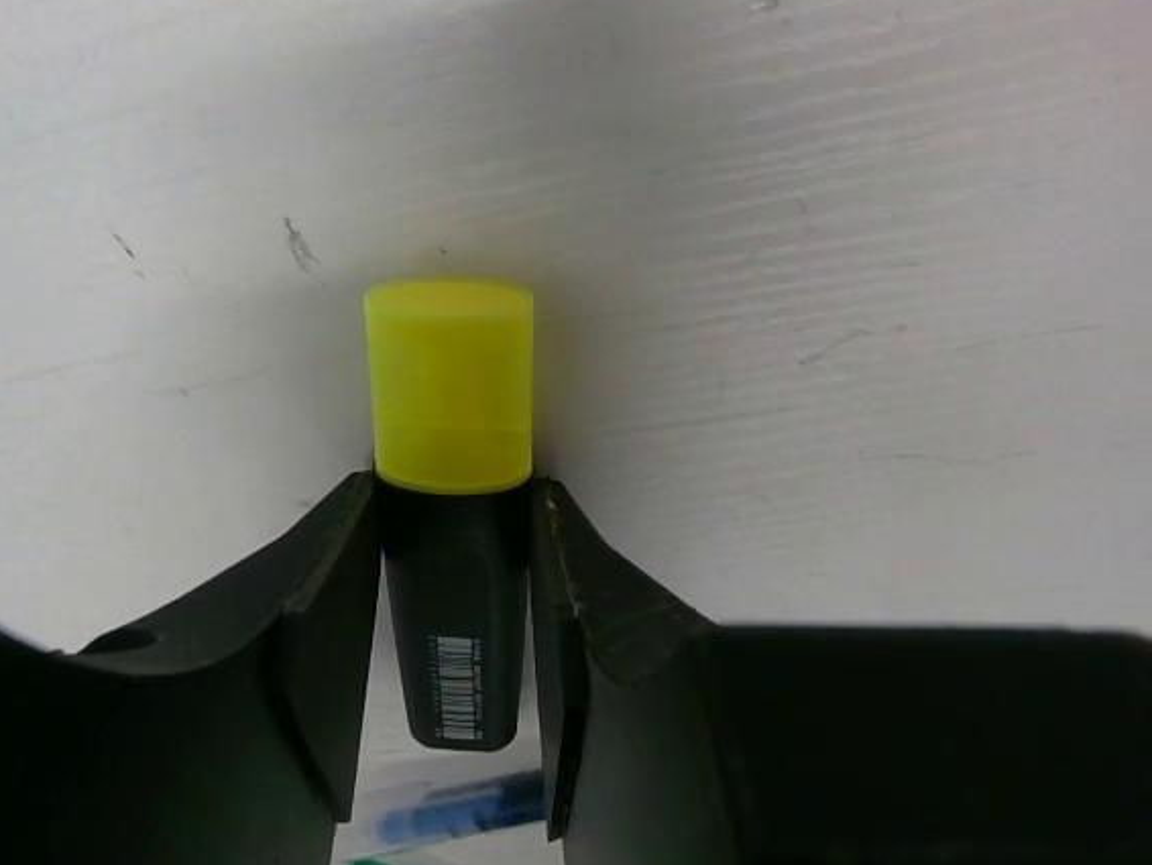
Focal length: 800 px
The estimated depth of the yellow-capped marker at (x=448, y=340) from the camera is twelve centimetres.
